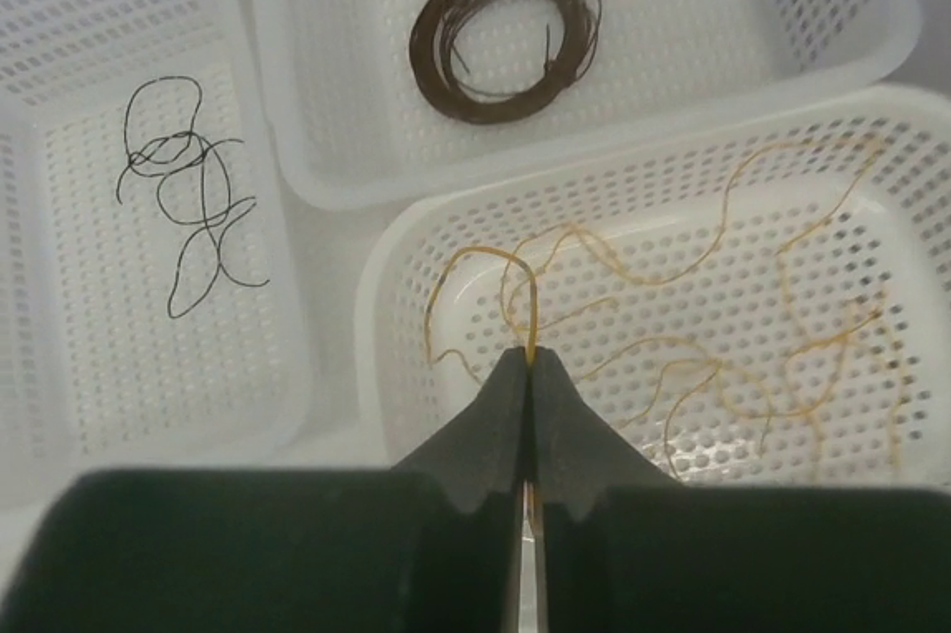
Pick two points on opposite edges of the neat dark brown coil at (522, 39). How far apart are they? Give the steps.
Physical size ≈ 13.4 cm
Opposite edges: (409, 44), (596, 36)
Apparent size = sqrt((596 - 409)^2 + (44 - 36)^2) = 187 px
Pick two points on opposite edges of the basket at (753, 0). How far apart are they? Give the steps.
Physical size ≈ 35.4 cm
Opposite edges: (260, 48), (910, 48)
Apparent size = 910 - 260 = 650 px
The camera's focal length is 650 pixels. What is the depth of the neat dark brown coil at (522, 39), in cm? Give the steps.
Distance from the camera = focal length * physical size / apparent size = 650 * 13.4 / 187 = 46.6 cm
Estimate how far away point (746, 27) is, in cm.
44.5
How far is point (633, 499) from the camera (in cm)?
3.2
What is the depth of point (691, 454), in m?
0.393
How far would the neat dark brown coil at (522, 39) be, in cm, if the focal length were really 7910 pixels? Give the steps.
Distance from the camera = focal length * physical size / apparent size = 7910 * 13.4 / 187 = 566.8 cm
